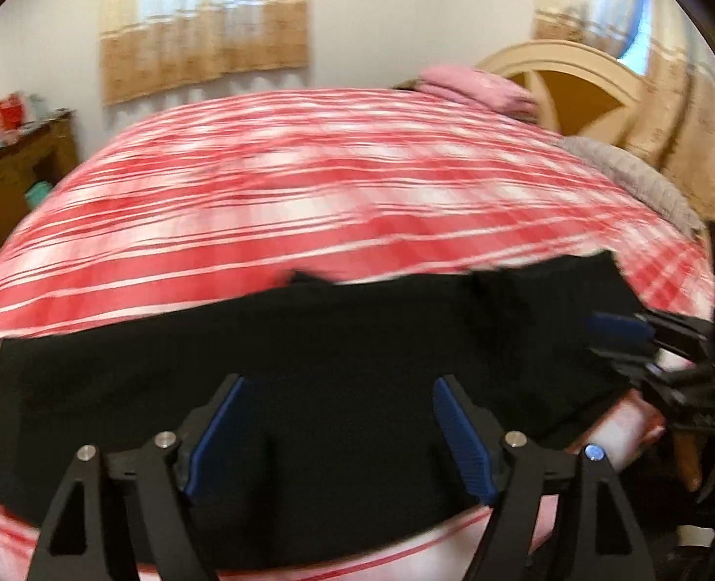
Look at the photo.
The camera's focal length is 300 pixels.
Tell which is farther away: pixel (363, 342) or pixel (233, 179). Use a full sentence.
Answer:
Of pixel (363, 342) and pixel (233, 179), the one sitting further away is pixel (233, 179).
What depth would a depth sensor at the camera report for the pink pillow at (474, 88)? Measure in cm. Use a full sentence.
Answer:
The pink pillow at (474, 88) appears at a camera distance of 108.8 centimeters.
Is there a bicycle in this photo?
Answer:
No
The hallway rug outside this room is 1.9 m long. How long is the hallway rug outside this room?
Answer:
1.9 m
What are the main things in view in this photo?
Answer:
Bed, black cloth item, headboard, curtains, pink folded item, grippers
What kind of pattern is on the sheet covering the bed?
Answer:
Red and white stripes or checks
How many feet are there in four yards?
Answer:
12 feet
